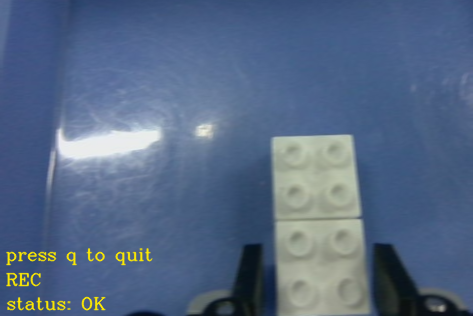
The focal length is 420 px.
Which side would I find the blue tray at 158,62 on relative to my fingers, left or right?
Left.
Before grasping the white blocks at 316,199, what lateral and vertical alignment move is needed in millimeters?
1 mm to the left, 28 mm up.
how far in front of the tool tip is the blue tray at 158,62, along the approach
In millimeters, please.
45 mm.
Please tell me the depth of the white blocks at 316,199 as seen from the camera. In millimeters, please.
154 mm.
